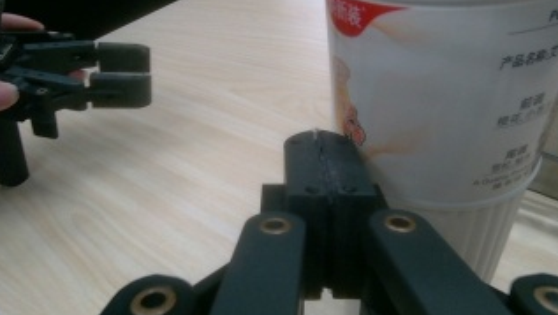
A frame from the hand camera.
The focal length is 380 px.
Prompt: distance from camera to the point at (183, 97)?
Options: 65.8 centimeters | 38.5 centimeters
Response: 38.5 centimeters

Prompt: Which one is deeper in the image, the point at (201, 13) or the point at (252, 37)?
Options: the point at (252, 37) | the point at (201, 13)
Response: the point at (201, 13)

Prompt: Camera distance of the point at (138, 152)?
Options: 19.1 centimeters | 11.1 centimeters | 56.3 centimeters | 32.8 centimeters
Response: 32.8 centimeters

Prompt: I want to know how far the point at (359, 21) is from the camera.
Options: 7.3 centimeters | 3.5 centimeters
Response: 7.3 centimeters

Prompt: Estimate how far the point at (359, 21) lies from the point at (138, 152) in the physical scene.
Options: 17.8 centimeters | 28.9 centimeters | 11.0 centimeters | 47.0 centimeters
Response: 28.9 centimeters

